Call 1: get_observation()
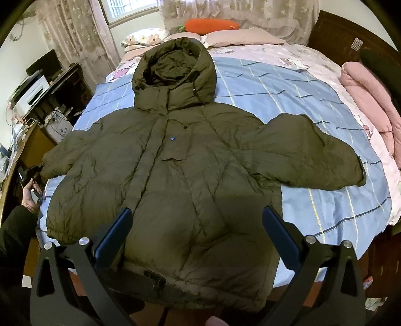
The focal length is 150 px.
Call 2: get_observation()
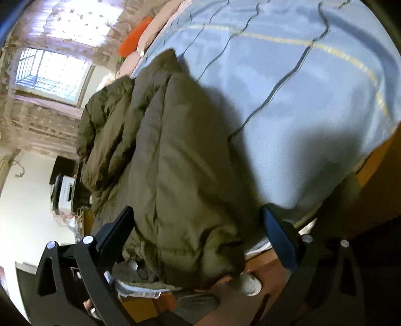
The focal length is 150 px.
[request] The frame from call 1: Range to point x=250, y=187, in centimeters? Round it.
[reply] 29 cm.
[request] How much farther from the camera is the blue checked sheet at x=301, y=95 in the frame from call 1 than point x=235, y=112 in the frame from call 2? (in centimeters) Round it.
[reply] 31 cm.
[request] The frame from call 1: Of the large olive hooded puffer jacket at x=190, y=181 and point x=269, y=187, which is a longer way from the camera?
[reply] The large olive hooded puffer jacket at x=190, y=181.
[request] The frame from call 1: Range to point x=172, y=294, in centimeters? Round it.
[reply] 19 cm.
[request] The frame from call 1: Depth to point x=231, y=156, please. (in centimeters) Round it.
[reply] 35 cm.
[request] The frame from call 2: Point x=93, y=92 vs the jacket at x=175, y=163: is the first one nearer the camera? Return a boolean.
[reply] False
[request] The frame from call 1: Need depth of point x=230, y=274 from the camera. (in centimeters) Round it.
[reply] 18 cm.
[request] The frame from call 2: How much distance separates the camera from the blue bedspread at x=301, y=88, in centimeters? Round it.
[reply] 10 cm.
